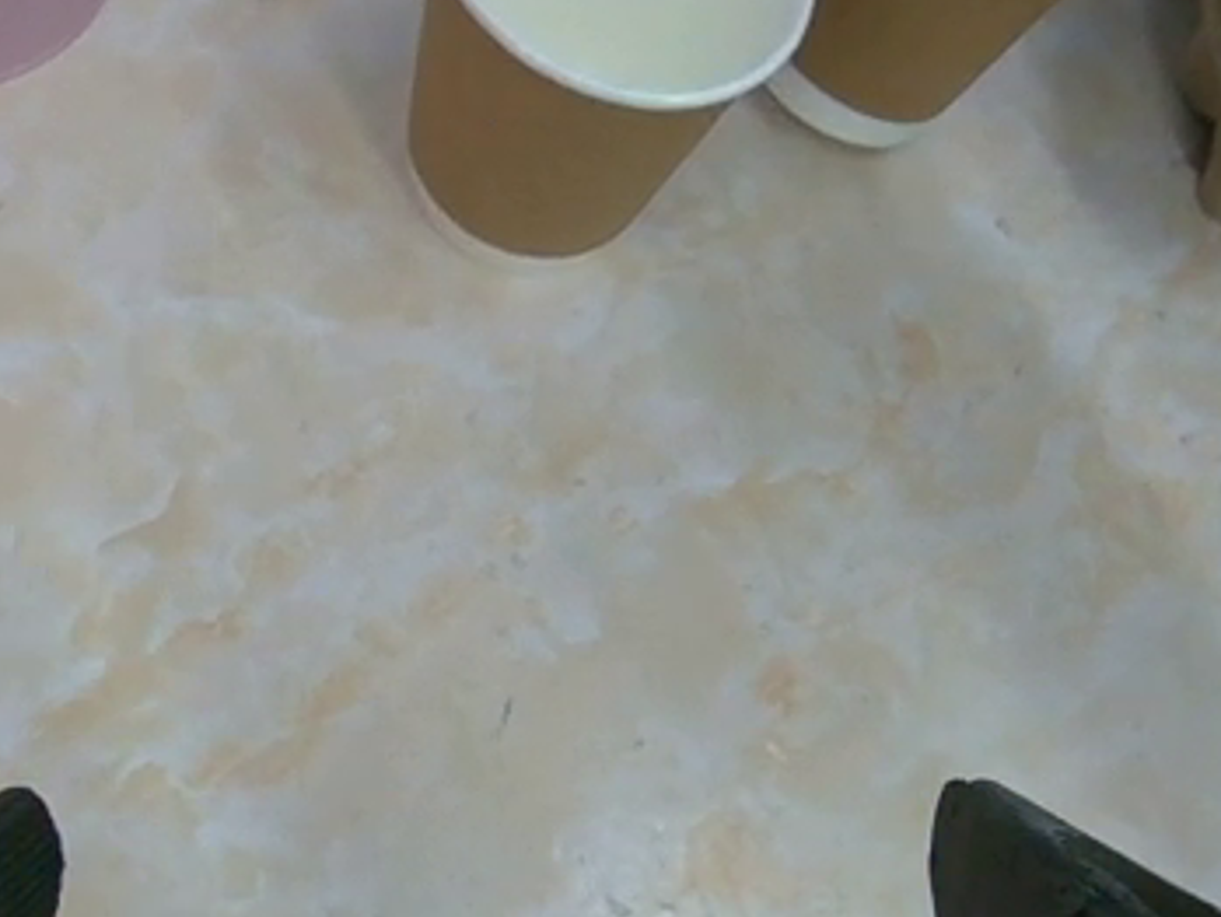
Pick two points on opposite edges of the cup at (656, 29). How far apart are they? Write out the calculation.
Physical span ~ 8.2 cm
Edge pixels: (424, 5), (797, 44)
Span in pixels = sqrt((797 - 424)**2 + (44 - 5)**2) = 375 px
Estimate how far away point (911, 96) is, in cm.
40.2
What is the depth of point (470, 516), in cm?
37.8
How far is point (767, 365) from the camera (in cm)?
41.4
